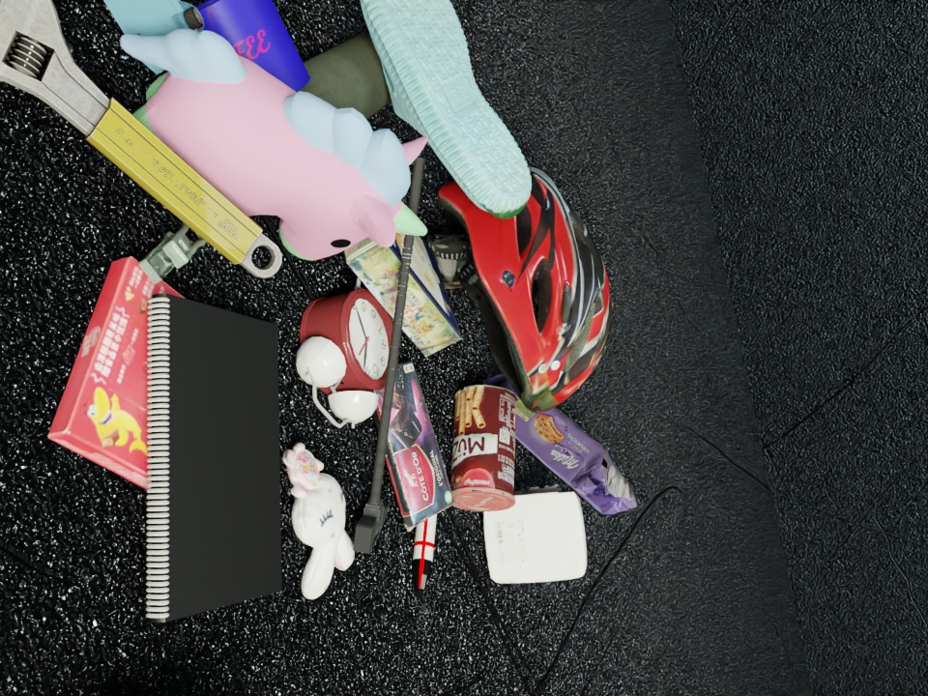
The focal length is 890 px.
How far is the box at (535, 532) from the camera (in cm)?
101.8
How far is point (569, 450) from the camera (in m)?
0.97
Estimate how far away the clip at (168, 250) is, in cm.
61.9
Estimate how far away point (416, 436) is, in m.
0.85
